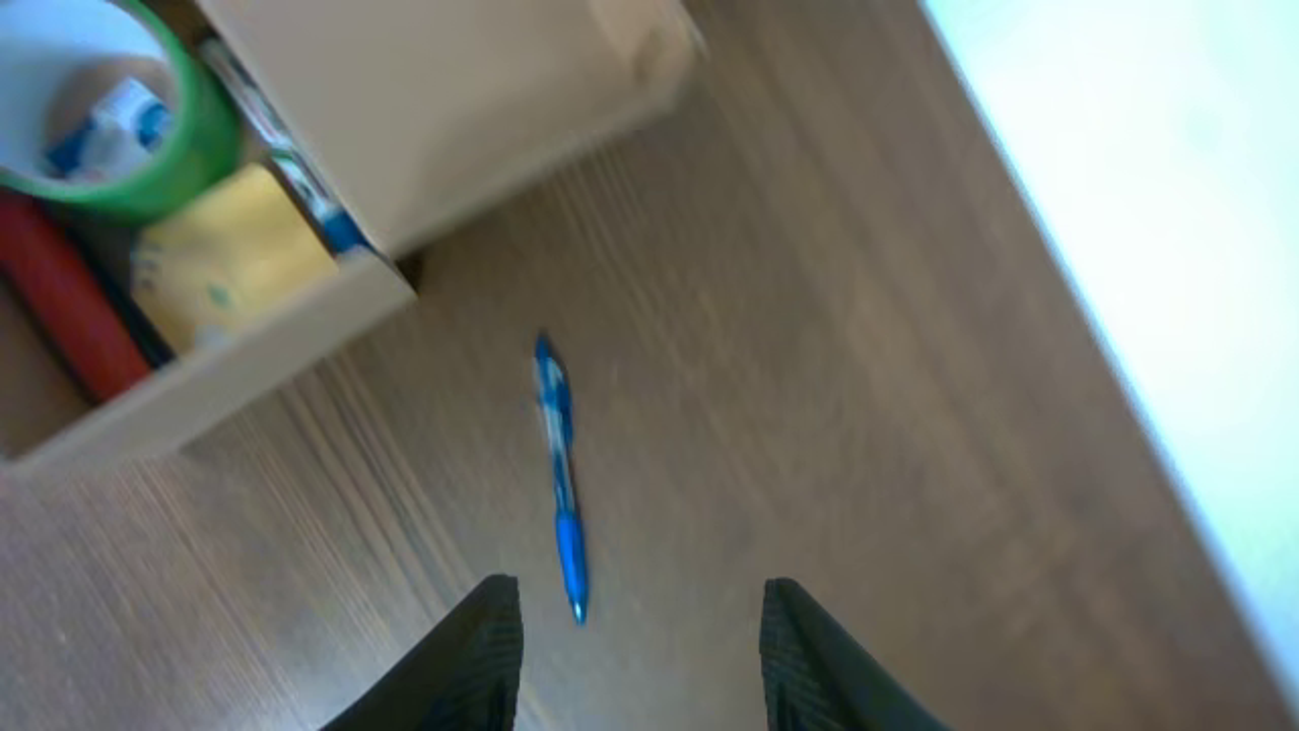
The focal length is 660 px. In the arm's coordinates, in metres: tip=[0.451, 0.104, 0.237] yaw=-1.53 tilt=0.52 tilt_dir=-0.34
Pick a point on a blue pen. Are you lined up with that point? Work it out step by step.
Blue pen: at (557, 399)
Where the gripper would land: (545, 454)
Offset right in the image ≈ 0.005 m
Offset up in the image ≈ 0.029 m
Image right, in the arm's axes = (cos(yaw), sin(yaw)) = (cos(-1.53), sin(-1.53)) = (0.041, -0.999)
Image up, in the arm's axes = (-sin(yaw), cos(yaw)) = (0.999, 0.041)
Move = offset right × image right + offset up × image up = 0.005 × (0.041, -0.999) + 0.029 × (0.999, 0.041) = (0.029, -0.004) m
Goal = tip + move = (0.451, 0.104) + (0.029, -0.004) = (0.480, 0.100) m
Length of the move = √(0.029² + (-0.004)²) = 0.029 m
Lined up (within 0.02 m)? 0.029 ≥ 0.02, so no
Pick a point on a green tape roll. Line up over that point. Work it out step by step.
Green tape roll: at (195, 159)
Where the gripper would land: (545, 454)
Offset right in the image ≈ -0.152 m
Offset up in the image ≈ 0.131 m
Image right, in the arm's axes = (cos(yaw), sin(yaw)) = (cos(-1.53), sin(-1.53)) = (0.041, -0.999)
Image up, in the arm's axes = (-sin(yaw), cos(yaw)) = (0.999, 0.041)
Move = offset right × image right + offset up × image up = -0.152 × (0.041, -0.999) + 0.131 × (0.999, 0.041) = (0.125, 0.157) m
Goal = tip + move = (0.451, 0.104) + (0.125, 0.157) = (0.576, 0.261) m
Length of the move = √(0.125² + 0.157²) = 0.201 m
Lined up to begin with (within 0.02 m)? 0.201 ≥ 0.02, so no
